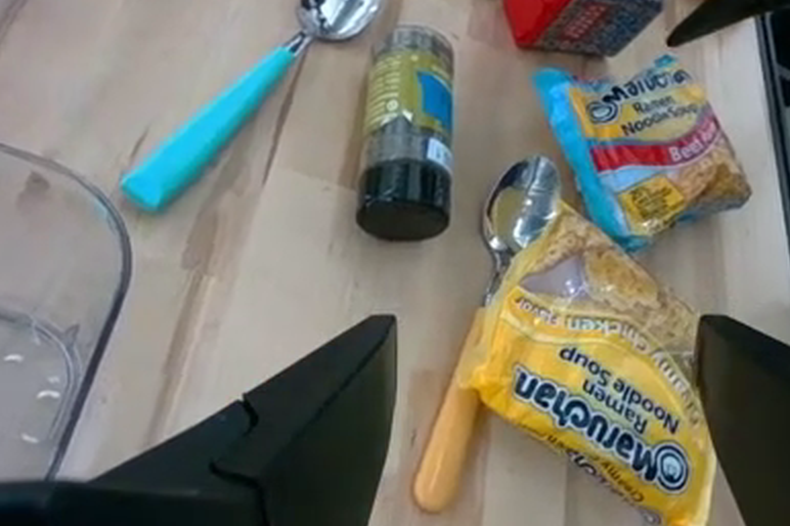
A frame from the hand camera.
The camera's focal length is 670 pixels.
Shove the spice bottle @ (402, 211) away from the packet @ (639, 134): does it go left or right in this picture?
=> left
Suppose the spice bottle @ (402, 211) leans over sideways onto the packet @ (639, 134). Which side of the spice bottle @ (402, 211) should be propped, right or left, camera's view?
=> right
